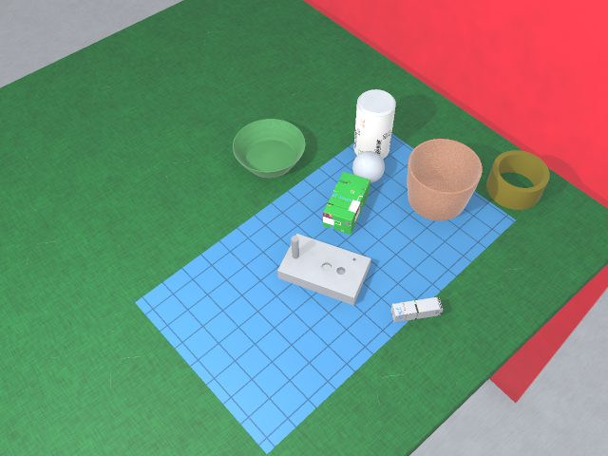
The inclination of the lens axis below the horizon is 55°.
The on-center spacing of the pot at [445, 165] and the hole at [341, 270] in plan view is 0.239 m.
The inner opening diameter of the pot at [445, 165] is 0.114 m.
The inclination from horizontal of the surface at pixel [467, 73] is 90°.
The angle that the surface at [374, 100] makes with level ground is 0°.
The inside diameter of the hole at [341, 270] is 0.014 m.
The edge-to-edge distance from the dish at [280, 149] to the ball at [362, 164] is 0.090 m.
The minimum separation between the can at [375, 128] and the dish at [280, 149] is 0.091 m.
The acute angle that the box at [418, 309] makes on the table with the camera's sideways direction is 9°.
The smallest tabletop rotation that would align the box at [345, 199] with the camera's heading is 24°.
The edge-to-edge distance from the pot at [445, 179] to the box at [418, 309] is 0.155 m.
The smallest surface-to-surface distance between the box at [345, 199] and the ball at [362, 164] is 0.008 m.
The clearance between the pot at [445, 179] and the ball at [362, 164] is 0.044 m.
